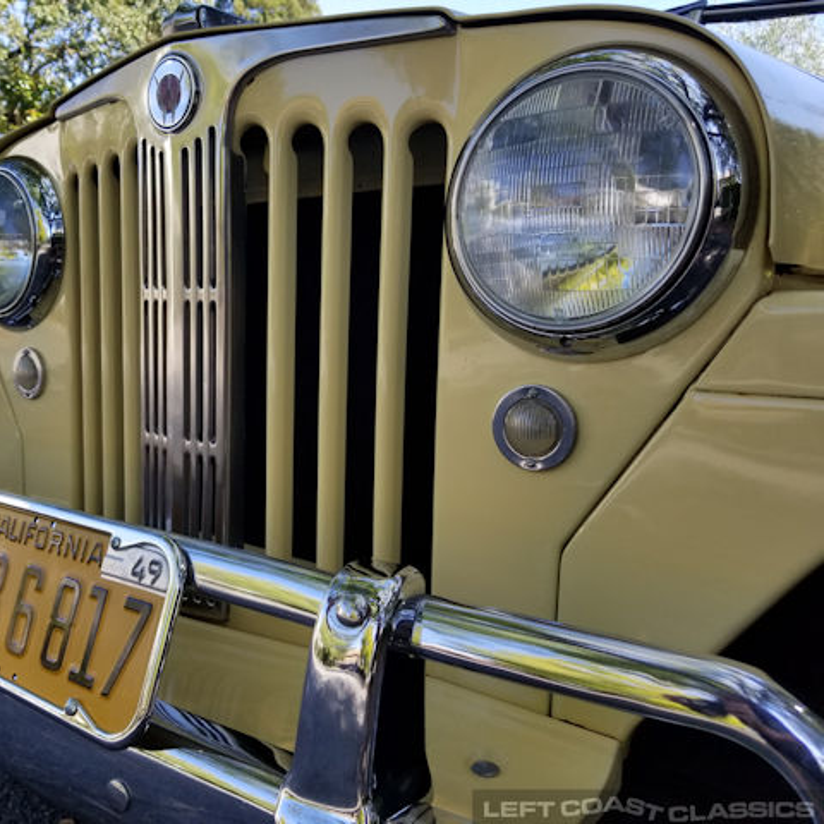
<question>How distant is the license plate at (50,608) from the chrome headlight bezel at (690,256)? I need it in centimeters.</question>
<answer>54.2 cm</answer>
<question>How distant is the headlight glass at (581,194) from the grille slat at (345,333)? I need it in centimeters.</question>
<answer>22.8 cm</answer>
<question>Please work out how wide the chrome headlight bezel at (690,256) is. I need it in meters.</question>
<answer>0.199 m</answer>
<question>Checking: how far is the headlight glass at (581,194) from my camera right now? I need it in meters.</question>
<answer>0.811 m</answer>
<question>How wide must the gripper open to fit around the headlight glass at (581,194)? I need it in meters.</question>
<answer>0.166 m</answer>
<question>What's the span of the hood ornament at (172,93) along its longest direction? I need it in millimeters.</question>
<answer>64 mm</answer>
